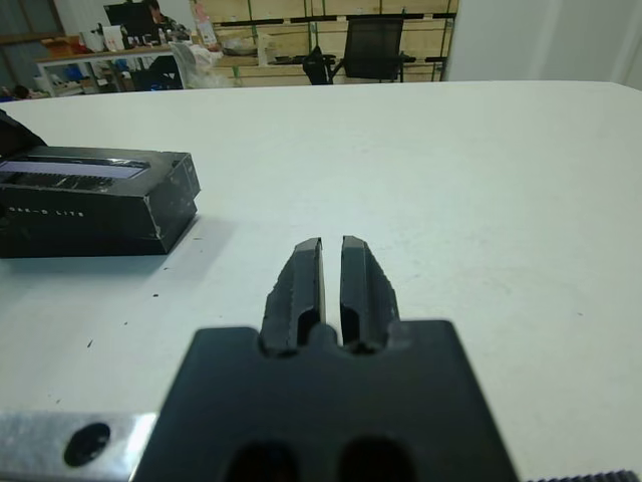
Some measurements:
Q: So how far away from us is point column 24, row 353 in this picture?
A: 11.8 cm
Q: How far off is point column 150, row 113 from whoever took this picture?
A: 45.4 cm
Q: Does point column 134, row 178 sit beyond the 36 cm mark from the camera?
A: No
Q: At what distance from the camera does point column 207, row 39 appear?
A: 259.4 cm
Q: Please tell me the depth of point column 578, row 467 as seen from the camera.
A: 8.3 cm
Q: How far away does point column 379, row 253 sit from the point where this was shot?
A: 16.5 cm
